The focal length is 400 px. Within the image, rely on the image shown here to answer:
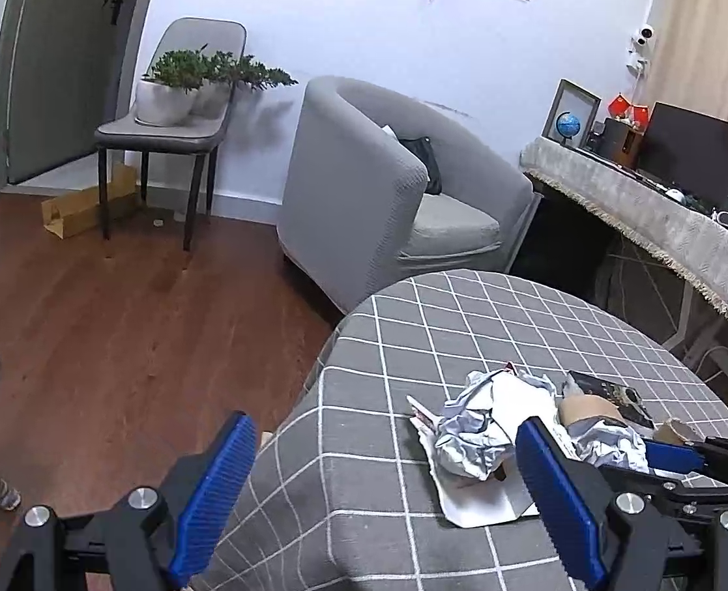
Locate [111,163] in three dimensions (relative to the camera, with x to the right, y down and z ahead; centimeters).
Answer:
(-112.8, -59.8, 146.0)

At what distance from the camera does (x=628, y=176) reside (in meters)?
1.052

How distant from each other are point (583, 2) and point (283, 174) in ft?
5.193

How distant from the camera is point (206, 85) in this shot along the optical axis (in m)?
1.168

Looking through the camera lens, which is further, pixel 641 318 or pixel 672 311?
pixel 641 318

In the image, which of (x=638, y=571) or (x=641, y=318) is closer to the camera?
(x=638, y=571)

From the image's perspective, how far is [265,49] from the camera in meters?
1.303

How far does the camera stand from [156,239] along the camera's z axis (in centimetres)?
132.6

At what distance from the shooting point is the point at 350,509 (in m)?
0.162

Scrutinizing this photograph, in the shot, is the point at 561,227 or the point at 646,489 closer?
the point at 646,489

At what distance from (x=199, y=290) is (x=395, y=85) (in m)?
1.070

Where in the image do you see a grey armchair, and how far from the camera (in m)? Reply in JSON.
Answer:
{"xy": [386, 187], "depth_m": 0.873}

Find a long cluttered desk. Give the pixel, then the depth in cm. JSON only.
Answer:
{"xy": [712, 246], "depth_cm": 73.1}

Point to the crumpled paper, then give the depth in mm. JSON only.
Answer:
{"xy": [478, 422], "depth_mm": 164}

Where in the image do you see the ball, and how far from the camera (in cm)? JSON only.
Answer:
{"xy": [608, 442], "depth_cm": 19.2}

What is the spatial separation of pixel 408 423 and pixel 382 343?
0.073 m

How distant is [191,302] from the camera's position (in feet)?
3.582

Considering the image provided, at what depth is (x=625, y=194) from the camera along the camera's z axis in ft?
3.494

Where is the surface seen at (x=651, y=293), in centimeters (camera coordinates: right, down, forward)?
(115.3, -2.0, 131.1)

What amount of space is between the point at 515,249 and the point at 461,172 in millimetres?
432

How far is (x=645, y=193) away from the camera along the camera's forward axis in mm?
983
